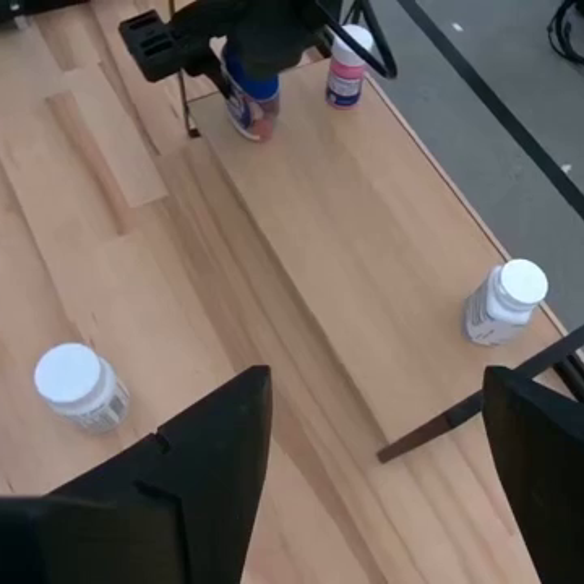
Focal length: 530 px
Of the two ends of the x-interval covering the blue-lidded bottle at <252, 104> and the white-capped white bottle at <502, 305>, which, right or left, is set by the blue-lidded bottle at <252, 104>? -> Left
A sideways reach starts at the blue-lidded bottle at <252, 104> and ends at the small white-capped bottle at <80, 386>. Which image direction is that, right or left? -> Left
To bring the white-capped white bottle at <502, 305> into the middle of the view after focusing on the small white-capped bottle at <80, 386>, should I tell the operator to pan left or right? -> Right
